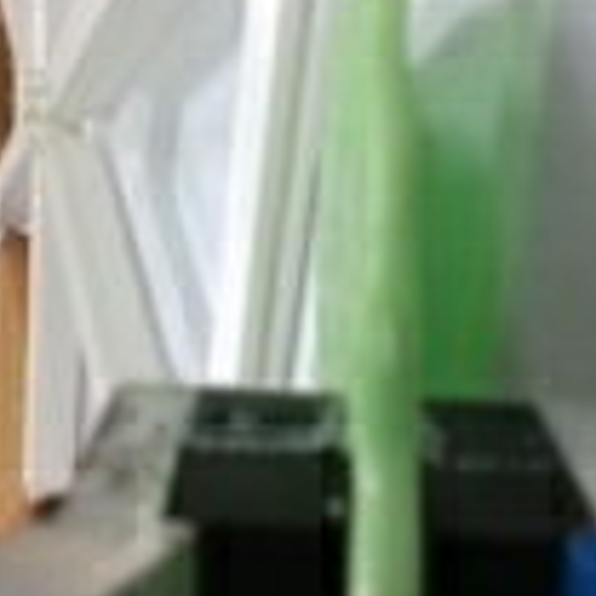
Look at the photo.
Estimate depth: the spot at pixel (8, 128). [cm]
27.7 cm
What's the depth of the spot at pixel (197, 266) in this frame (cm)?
15.2 cm
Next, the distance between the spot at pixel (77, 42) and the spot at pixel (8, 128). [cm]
14.2 cm
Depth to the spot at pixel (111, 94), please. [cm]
16.1 cm
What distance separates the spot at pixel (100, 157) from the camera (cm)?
16.8 cm
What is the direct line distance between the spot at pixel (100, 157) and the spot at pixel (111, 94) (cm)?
1.3 cm
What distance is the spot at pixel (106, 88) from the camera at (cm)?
15.8 cm
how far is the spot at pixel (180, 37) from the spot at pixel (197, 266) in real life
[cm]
3.7 cm
